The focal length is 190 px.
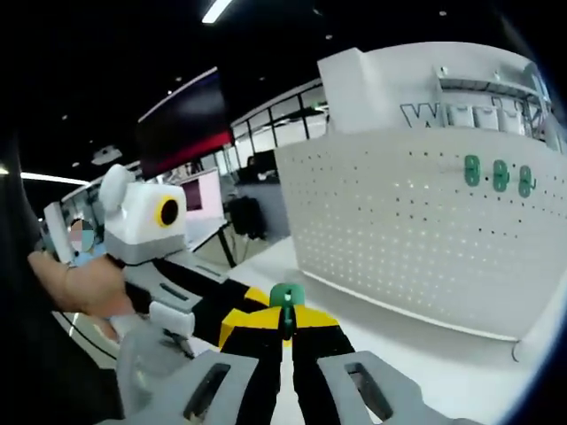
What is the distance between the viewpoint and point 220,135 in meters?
0.60

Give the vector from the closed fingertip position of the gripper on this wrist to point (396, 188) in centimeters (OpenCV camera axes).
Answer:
(16.5, -10.6, 13.7)

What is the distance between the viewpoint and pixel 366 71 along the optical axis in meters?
1.82

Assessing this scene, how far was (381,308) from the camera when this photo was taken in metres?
0.36

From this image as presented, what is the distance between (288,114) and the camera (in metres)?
3.88

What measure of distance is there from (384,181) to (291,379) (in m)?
0.39

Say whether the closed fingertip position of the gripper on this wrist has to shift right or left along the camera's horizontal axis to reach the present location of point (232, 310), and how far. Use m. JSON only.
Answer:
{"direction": "left", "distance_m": 0.049}

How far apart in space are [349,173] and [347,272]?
0.23 metres

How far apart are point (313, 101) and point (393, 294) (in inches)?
155.67

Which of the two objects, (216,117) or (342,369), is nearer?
(342,369)

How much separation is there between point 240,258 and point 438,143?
2.39 meters

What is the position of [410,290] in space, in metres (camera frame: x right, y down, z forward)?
(0.249, 0.144, 0.299)

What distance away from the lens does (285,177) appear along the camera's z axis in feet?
1.50

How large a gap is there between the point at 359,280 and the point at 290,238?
1.406 ft

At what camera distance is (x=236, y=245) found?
2686 millimetres

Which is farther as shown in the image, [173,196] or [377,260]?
[377,260]

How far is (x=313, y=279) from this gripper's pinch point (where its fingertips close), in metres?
0.41

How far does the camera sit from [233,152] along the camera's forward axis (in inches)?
215.86

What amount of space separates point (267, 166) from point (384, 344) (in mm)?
2971

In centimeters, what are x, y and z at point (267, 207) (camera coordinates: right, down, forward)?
(-28.4, -16.6, 266.7)

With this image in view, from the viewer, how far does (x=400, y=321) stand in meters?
0.31

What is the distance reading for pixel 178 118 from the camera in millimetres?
599

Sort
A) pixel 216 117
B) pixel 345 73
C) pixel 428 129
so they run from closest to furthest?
pixel 428 129 → pixel 216 117 → pixel 345 73

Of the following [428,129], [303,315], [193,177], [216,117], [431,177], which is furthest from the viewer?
[193,177]

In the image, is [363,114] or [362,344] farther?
[363,114]

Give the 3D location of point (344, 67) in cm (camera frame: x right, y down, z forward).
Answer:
(82.1, -218.2, 195.1)

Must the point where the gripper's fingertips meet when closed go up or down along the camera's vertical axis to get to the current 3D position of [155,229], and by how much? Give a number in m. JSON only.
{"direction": "up", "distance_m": 0.047}
